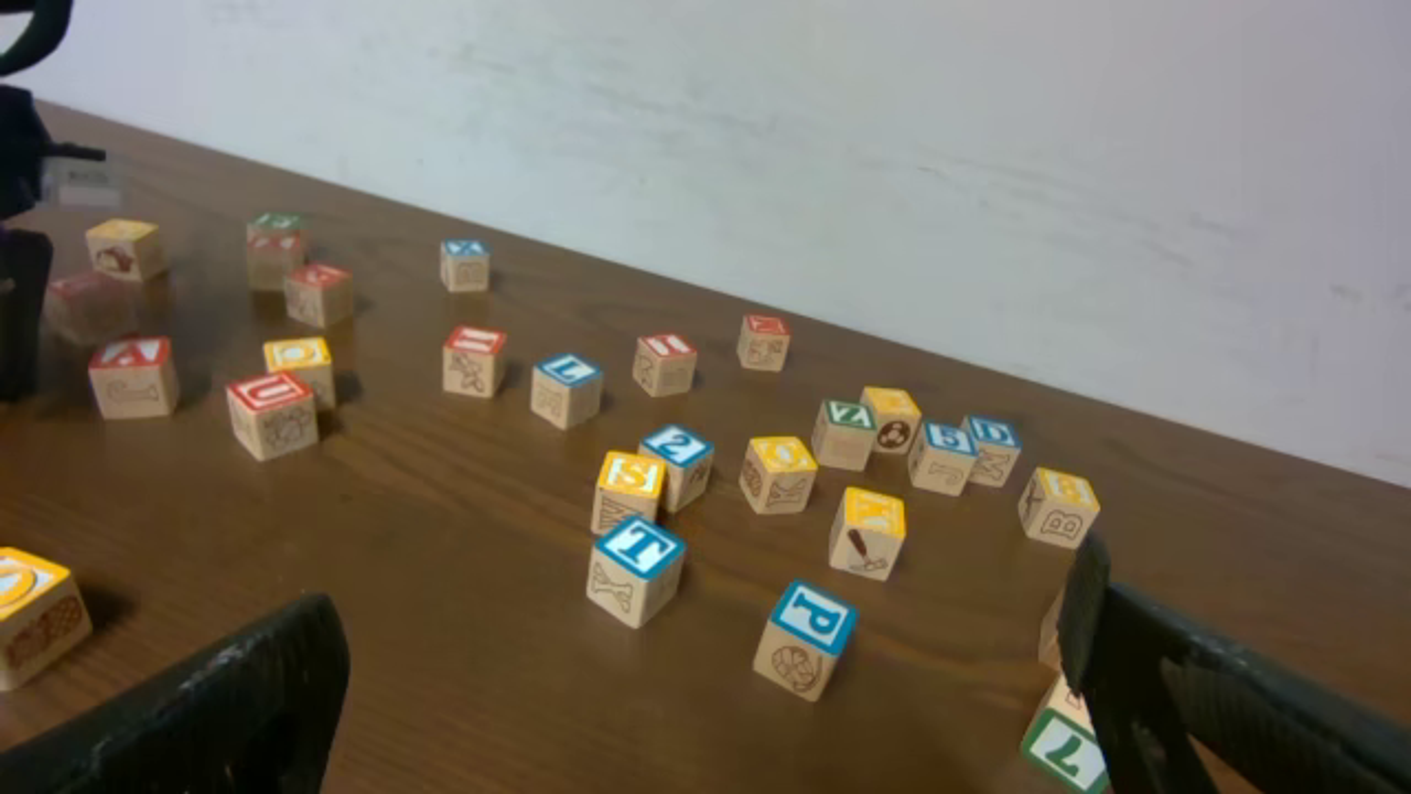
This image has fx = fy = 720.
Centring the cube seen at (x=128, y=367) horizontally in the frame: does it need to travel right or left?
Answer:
Right
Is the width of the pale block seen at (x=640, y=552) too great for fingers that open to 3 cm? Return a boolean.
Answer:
True
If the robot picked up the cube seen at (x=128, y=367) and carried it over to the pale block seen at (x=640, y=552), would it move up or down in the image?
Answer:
Down
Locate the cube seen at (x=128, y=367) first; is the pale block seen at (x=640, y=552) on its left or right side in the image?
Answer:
Right
